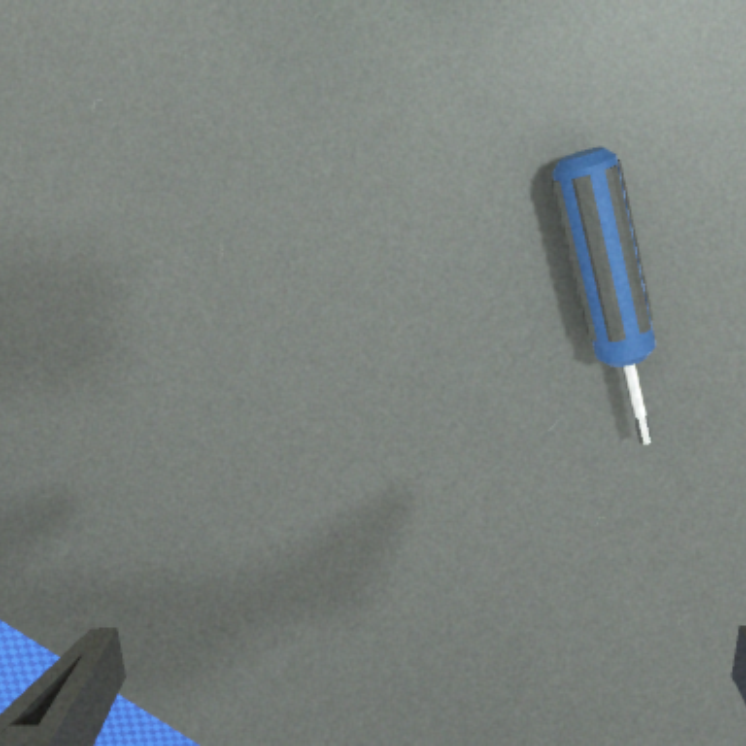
Prompt: What side-to-side motion aligns the claw with the spot at (x=548, y=626) (centimeters)? No need to be exact.
Response: Just about 5 cm right.

Prompt: Which way is the spot at (x=121, y=443) from the fingertips, left or right, and how far (centimeters)? No need to be exact.
Response: Estimate: 10 cm left.

Prompt: Distance of the screwdriver from the gripper fingertips (centimeters)? No need to be exact.
Response: 13 cm, roughly.

Prompt: Is the spot at (x=360, y=535) leftward or rightward of the gripper?
Response: For the spot at (x=360, y=535), it's left.

Prompt: Guess how far the spot at (x=121, y=443) is from the lens. Give it in centimeters. No need to be exact.
Response: I'd say 26 cm.

Prompt: Along the tool's pointing axis, how far past the tip is the spot at (x=360, y=535) (centimeters)? No need to be exact.
Response: The spot at (x=360, y=535): 13 cm.

Prompt: Along the gripper's pointing direction, how far is the fingertip plane from the spot at (x=548, y=626) (centimeters)? No need to be exact.
Response: Estimated 13 cm.

